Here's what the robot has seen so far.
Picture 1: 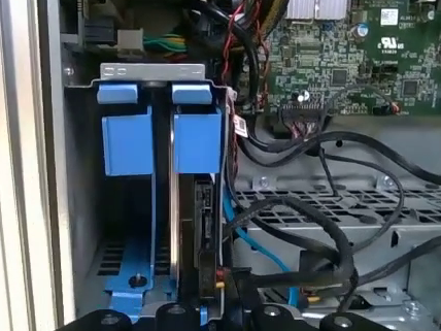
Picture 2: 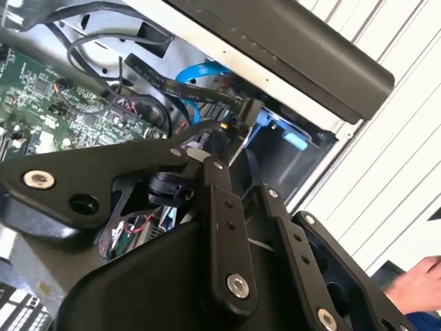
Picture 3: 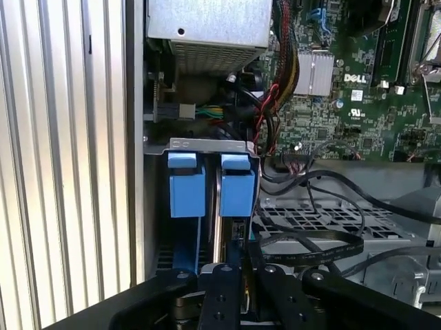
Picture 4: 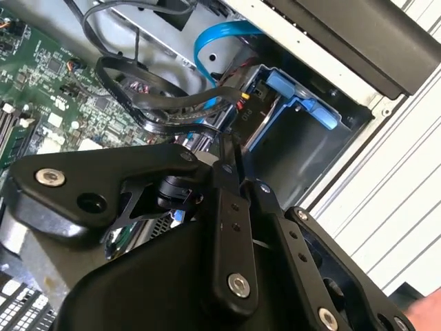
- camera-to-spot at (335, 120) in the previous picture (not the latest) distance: 31 cm
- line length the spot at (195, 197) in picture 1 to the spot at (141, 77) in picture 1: 6 cm
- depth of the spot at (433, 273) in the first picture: 25 cm
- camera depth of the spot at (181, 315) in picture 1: 10 cm
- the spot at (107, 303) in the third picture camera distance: 8 cm
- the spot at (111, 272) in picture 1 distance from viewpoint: 23 cm
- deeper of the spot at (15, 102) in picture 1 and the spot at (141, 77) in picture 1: The spot at (15, 102) in picture 1
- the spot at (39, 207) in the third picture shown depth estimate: 30 cm
